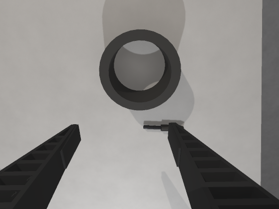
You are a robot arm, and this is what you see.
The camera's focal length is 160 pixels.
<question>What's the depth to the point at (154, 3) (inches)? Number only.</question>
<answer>8.0</answer>
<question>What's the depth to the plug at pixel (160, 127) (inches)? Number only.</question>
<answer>10.6</answer>
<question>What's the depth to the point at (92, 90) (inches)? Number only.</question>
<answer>9.8</answer>
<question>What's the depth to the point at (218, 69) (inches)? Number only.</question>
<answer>9.4</answer>
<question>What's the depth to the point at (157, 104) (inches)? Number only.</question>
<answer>8.2</answer>
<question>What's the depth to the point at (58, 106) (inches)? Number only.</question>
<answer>10.2</answer>
